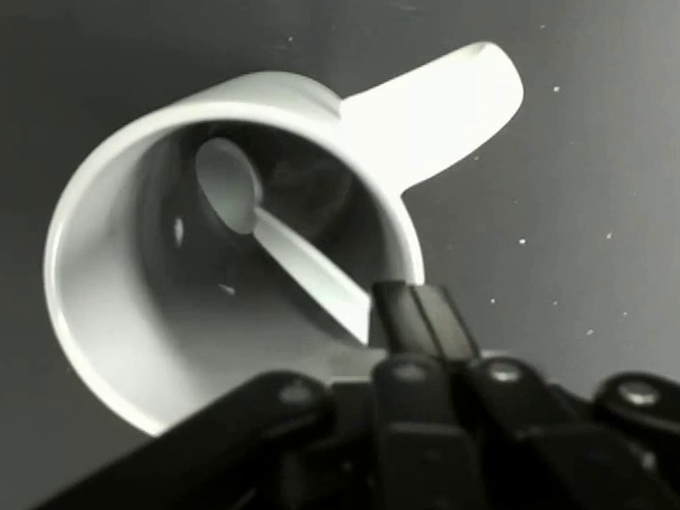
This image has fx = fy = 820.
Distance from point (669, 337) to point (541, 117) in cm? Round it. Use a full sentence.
Measured point to point, point (541, 117) and point (669, 337) are 10 centimetres apart.
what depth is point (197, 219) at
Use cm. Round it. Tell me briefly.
Point (197, 219) sits 29 centimetres from the camera.
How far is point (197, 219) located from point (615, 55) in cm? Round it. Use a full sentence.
A string stretched from point (197, 219) to point (615, 55) would measure 16 centimetres.
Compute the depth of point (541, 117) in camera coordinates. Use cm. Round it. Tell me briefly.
Judging by eye, point (541, 117) is 30 centimetres from the camera.
